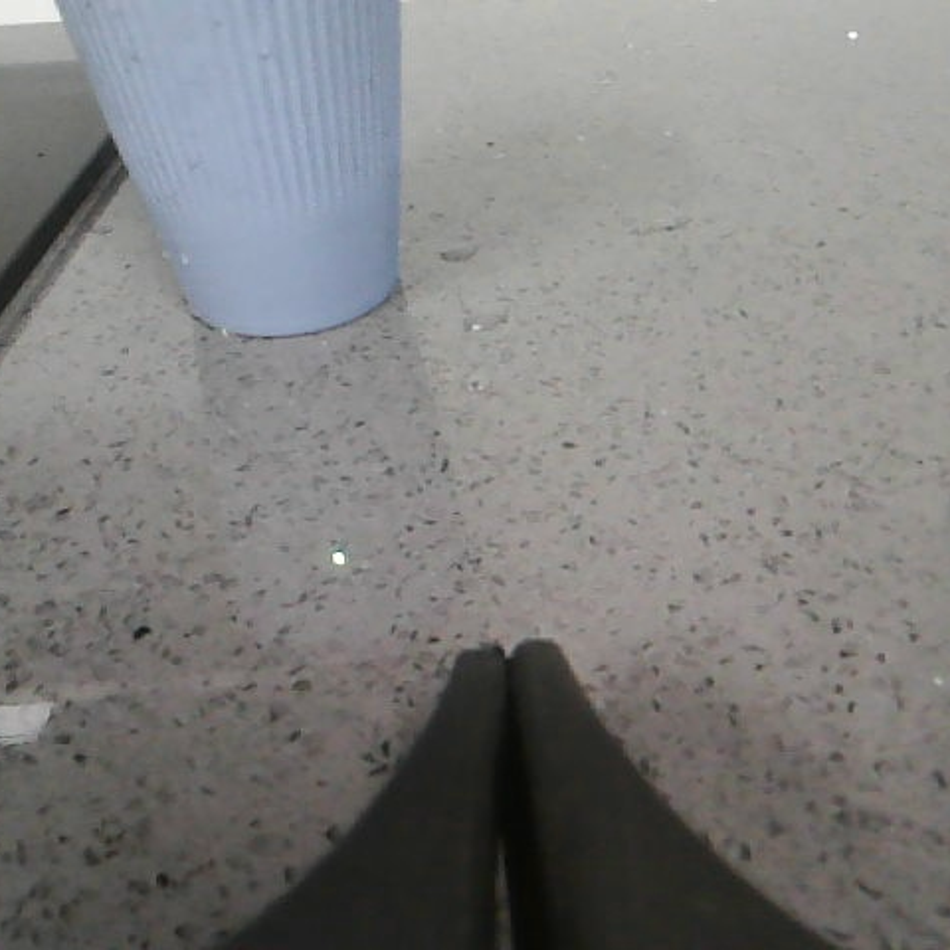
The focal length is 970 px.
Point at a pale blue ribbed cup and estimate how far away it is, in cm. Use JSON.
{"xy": [254, 109], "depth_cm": 20.3}
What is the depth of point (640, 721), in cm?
14.8
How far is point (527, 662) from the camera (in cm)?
10.8
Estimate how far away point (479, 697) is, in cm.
9.8
